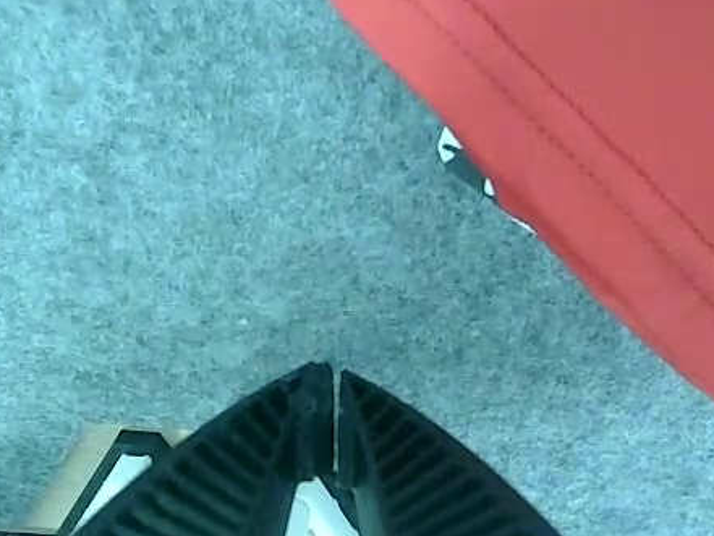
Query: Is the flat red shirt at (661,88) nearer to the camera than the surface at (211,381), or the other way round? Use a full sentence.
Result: Looking at the surface at (211,381) and the flat red shirt at (661,88), what sits nearer the lens is the flat red shirt at (661,88).
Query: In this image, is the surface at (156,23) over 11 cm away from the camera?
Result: Yes
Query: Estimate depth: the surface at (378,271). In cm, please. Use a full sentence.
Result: The distance between the lens and the surface at (378,271) is 21.6 cm.
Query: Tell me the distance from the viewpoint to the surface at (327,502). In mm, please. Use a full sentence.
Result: The surface at (327,502) appears at a camera distance of 246 mm.
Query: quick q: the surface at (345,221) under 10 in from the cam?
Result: Yes
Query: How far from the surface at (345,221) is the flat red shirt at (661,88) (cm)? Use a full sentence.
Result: The segment joining the flat red shirt at (661,88) and the surface at (345,221) has a length of 9.1 cm.
